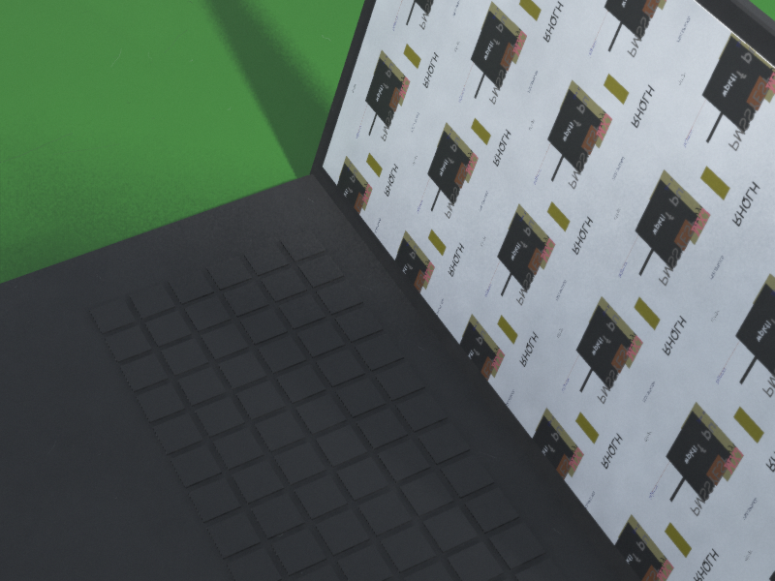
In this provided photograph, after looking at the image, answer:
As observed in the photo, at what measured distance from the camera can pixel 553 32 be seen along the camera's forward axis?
0.540 m

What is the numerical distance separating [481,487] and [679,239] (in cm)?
13.7

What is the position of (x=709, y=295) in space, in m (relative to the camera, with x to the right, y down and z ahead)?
(0.111, 0.002, 0.485)

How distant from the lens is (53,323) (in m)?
0.630

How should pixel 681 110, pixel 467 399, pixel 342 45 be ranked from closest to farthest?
pixel 681 110, pixel 467 399, pixel 342 45

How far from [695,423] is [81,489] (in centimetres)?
24.5

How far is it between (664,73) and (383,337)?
19.0 centimetres

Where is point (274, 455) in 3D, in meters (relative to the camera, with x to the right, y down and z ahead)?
(-0.046, 0.068, 0.579)

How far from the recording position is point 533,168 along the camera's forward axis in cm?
55.7

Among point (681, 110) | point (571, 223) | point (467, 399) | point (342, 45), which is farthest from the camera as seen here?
point (342, 45)

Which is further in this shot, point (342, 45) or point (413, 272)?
point (342, 45)

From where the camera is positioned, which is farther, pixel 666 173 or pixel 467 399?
pixel 467 399

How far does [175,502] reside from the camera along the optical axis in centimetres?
56.3

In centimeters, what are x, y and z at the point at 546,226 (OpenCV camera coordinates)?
(6.3, -2.5, 55.4)

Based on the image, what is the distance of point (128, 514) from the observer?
1.835 ft

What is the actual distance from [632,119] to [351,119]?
19.0cm

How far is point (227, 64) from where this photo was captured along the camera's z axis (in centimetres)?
78.2

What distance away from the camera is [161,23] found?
2.652ft

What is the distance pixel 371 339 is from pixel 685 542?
0.177 m

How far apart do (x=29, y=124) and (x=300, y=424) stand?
0.261 m

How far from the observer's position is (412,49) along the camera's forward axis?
0.618 m

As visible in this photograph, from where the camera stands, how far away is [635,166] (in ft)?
1.671

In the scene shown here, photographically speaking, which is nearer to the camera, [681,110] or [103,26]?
[681,110]
